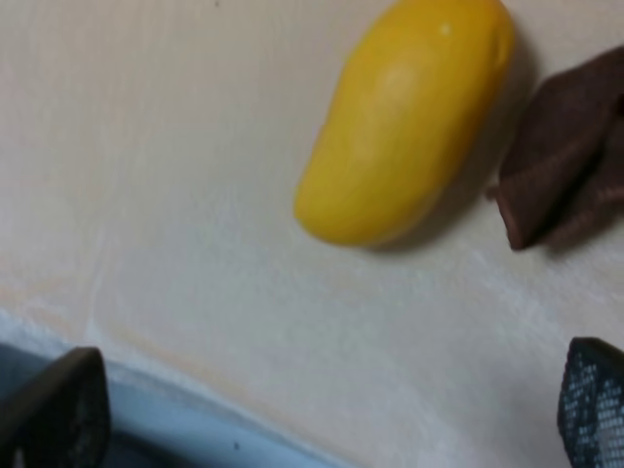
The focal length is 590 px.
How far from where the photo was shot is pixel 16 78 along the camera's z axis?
316mm

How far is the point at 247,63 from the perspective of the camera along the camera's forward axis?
0.940 ft

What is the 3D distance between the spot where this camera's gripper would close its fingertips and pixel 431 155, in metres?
0.13

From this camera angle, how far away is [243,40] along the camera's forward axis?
285mm

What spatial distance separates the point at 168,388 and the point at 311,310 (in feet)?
0.33

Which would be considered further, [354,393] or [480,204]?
[354,393]

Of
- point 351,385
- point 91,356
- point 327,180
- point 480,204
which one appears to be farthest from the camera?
point 351,385

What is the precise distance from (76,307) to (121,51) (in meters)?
0.14

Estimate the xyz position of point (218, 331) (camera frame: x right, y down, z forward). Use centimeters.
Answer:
(-5.2, 5.3, 32.3)

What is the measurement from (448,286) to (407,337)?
35 millimetres

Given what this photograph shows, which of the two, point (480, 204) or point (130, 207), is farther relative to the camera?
point (130, 207)

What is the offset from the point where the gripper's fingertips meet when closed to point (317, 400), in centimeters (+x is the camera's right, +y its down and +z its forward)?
(-0.1, 5.9, 19.8)

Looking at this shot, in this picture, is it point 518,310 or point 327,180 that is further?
point 518,310

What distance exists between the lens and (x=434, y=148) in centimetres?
22.7

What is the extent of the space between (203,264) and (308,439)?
0.11 metres

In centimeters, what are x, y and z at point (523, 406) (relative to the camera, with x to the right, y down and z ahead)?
(10.2, 8.4, 29.3)

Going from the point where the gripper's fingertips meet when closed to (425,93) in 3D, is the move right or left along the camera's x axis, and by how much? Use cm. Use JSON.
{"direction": "right", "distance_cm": 3.8}

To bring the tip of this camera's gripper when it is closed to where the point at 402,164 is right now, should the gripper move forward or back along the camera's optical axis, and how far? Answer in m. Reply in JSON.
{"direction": "forward", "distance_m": 0.110}

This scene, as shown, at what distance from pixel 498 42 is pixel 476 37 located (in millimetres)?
10

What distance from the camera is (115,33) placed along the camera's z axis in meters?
0.30

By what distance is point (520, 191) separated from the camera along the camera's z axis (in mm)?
228

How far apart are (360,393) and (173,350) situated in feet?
0.35

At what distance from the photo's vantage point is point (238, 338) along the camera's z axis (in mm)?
321

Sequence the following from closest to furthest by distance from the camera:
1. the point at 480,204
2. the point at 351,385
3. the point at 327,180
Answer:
the point at 327,180 → the point at 480,204 → the point at 351,385

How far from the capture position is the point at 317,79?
281 mm

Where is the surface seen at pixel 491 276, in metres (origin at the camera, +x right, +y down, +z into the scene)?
(0.084, 0.020, 0.283)

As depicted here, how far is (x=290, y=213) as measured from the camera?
0.30 m
